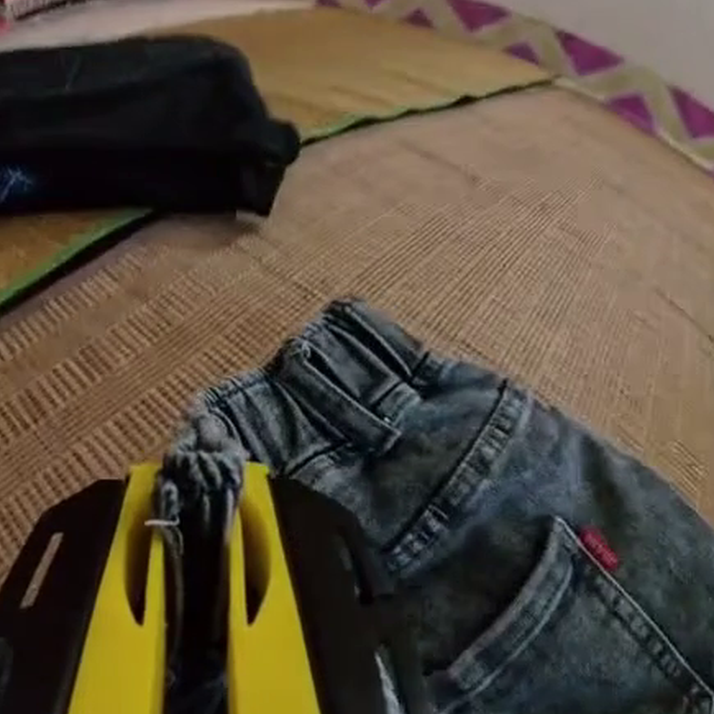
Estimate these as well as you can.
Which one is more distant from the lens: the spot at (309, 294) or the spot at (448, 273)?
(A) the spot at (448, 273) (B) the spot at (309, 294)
A

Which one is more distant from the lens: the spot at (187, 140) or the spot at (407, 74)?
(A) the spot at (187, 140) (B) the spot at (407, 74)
B

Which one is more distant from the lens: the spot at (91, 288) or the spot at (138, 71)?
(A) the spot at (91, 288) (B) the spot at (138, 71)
B

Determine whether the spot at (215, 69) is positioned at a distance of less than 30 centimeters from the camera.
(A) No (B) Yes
A

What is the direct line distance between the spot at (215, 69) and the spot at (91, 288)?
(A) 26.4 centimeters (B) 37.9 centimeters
A

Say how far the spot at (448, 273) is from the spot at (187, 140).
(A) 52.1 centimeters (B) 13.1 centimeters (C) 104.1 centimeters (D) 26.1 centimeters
D

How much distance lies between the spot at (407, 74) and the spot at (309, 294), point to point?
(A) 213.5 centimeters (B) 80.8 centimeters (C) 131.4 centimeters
B

